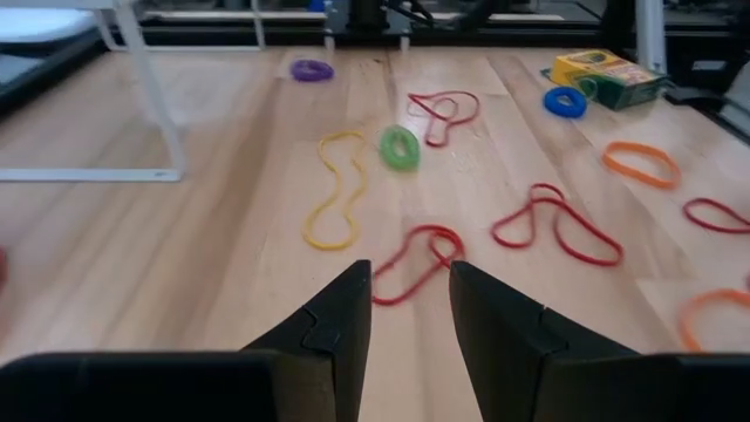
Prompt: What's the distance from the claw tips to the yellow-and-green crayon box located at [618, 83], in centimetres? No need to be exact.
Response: 41

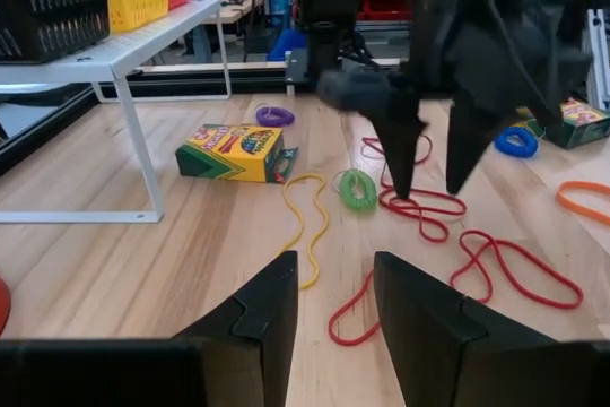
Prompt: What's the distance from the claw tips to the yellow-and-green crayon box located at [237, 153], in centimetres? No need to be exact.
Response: 28

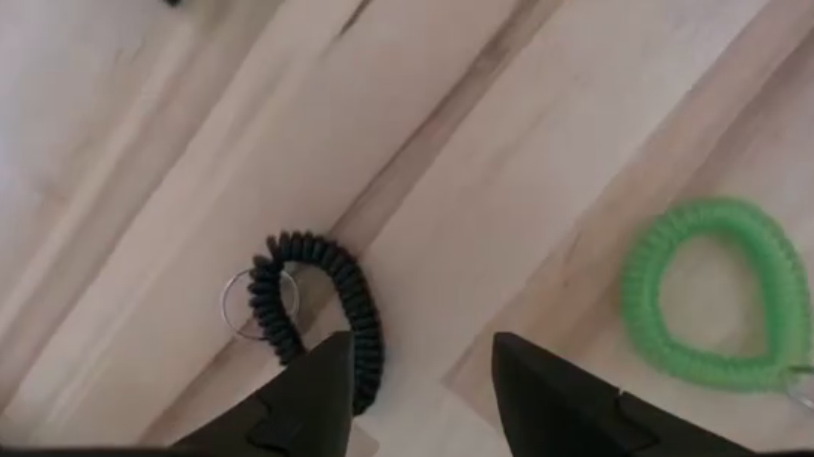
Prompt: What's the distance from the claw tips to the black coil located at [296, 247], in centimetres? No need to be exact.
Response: 6

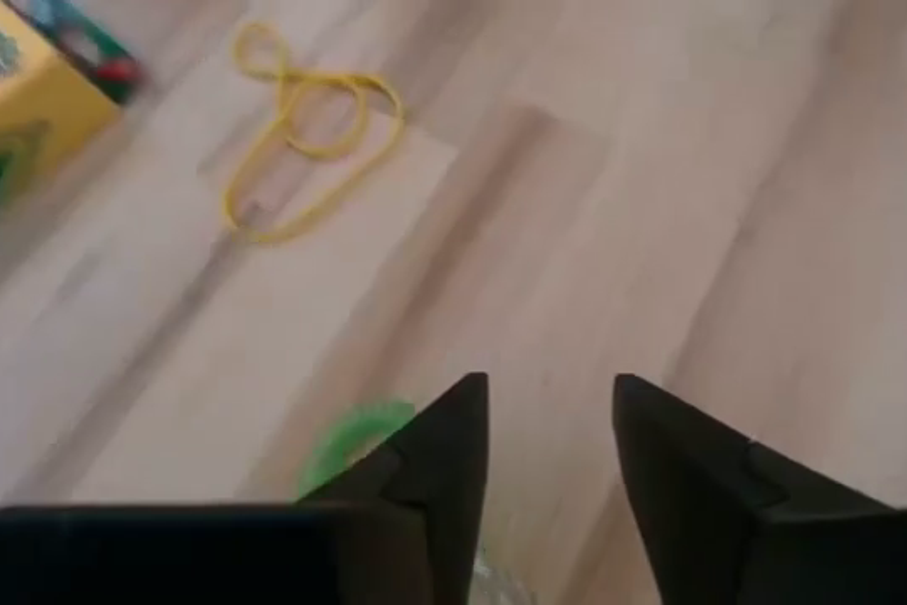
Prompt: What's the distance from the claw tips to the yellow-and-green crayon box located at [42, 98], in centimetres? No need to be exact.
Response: 20

